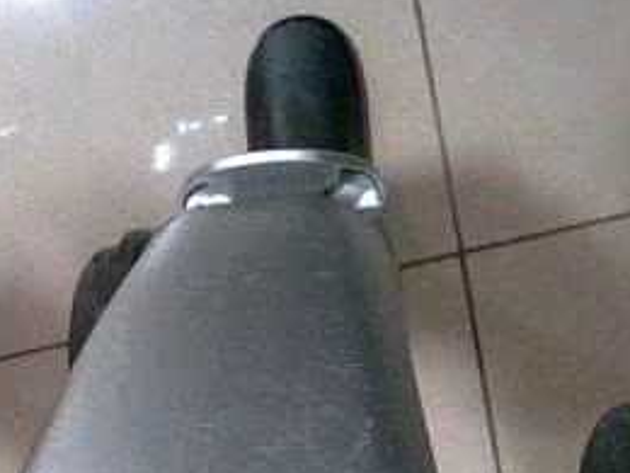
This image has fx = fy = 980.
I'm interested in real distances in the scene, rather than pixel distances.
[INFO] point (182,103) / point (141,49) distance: 40 millimeters
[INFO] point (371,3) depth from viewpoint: 601 millimeters
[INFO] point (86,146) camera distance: 614 millimeters
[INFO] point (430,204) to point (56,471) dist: 502 millimeters
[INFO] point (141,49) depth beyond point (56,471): 468 millimeters
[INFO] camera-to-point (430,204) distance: 625 millimeters
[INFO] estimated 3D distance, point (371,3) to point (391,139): 80 millimeters
